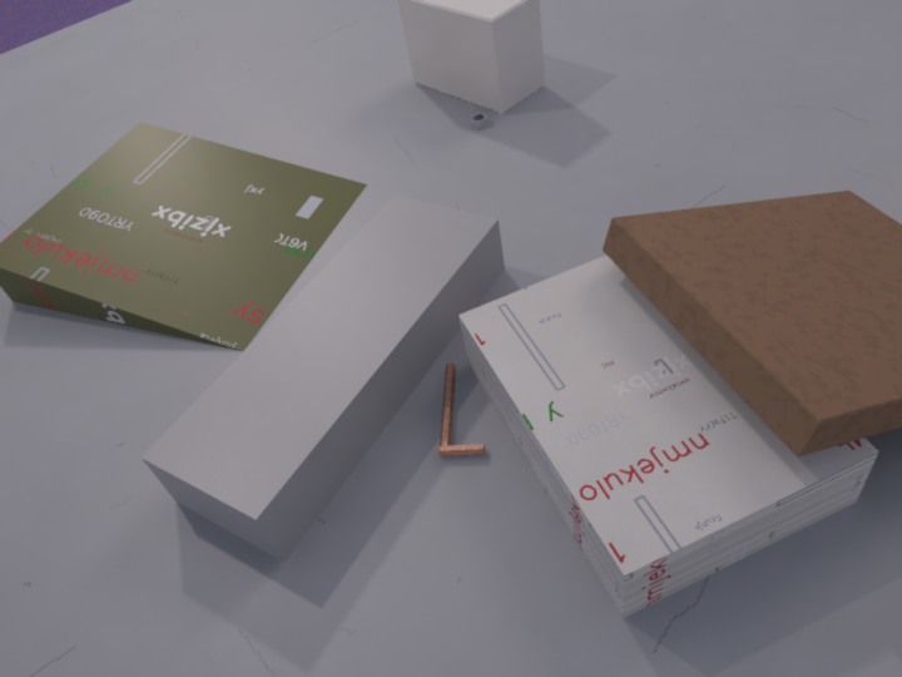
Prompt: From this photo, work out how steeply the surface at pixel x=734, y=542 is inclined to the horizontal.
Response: ~90 deg

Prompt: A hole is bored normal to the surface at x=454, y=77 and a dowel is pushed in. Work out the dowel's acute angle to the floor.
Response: ~0 deg

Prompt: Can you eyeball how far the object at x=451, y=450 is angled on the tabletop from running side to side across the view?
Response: ~87 deg

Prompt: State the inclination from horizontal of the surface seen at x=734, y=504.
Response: ~0 deg

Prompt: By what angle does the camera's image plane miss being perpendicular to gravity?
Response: ~44 deg

